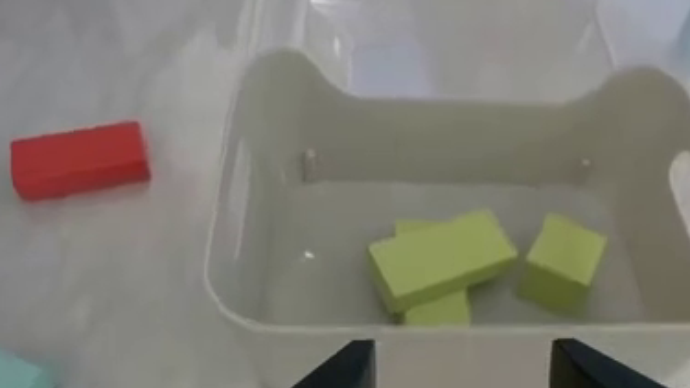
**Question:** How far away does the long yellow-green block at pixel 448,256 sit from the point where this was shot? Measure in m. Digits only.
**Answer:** 0.260

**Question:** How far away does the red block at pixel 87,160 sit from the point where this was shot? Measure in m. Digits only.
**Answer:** 0.292

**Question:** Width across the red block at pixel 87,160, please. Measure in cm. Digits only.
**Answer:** 3.2

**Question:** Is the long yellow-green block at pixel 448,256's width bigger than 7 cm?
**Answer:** Nope

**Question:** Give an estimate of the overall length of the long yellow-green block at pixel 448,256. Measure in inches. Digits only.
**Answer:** 2.5

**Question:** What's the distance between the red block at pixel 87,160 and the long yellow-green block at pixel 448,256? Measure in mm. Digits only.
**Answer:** 185

